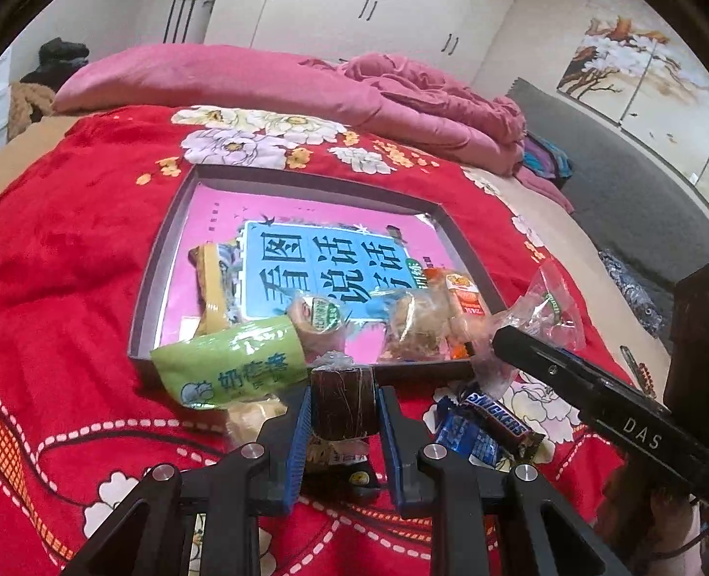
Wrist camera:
Looking through the camera, pixel x=96, y=303 is about 6.3 inches away.
Comparing pixel x=274, y=200 and pixel x=266, y=480, the more distant object is pixel x=274, y=200.
In camera coordinates, pixel x=496, y=92 has a depth of 79.5 inches.
